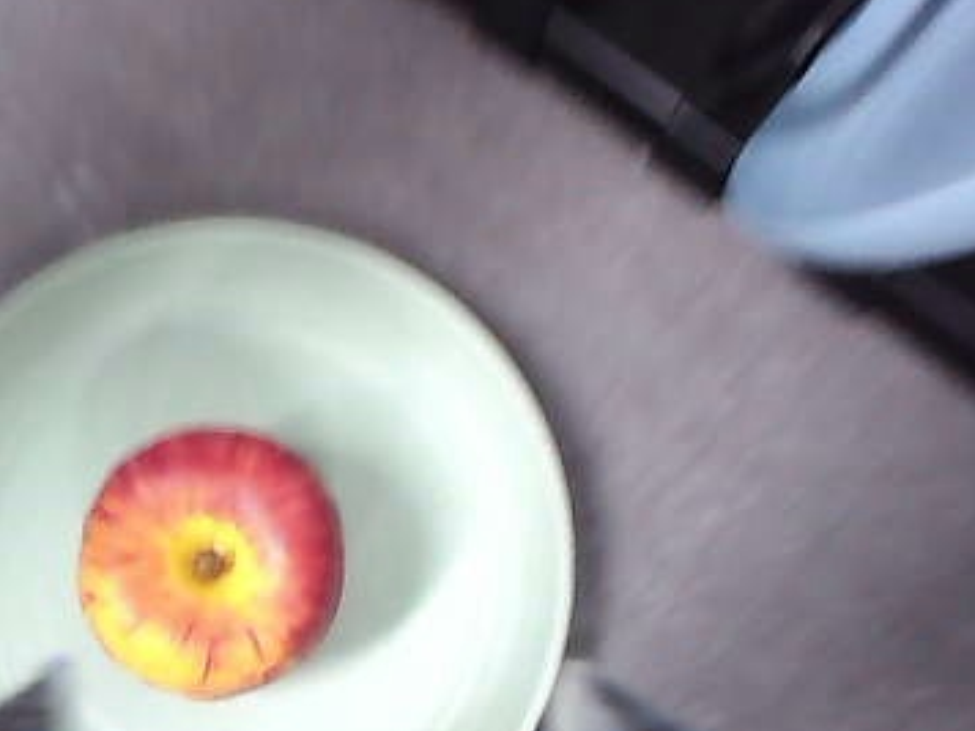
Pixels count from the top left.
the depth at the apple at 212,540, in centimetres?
Maybe 29.7 centimetres.
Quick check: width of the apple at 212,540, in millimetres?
About 64 millimetres, judging by the image.
